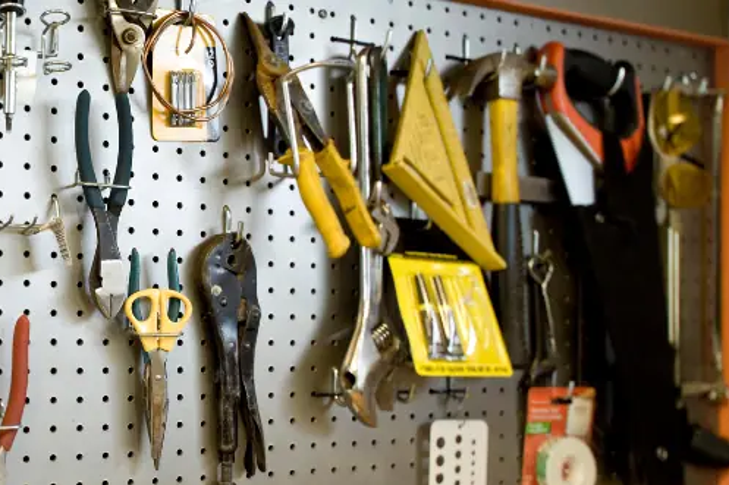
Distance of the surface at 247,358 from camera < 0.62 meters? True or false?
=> False.
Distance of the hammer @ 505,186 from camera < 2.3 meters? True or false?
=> True.
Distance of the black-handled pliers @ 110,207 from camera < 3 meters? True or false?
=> True.
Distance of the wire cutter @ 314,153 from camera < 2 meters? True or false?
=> True.
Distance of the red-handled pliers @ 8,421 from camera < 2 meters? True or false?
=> True.
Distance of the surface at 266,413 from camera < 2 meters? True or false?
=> True.
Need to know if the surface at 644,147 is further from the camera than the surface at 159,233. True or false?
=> True.
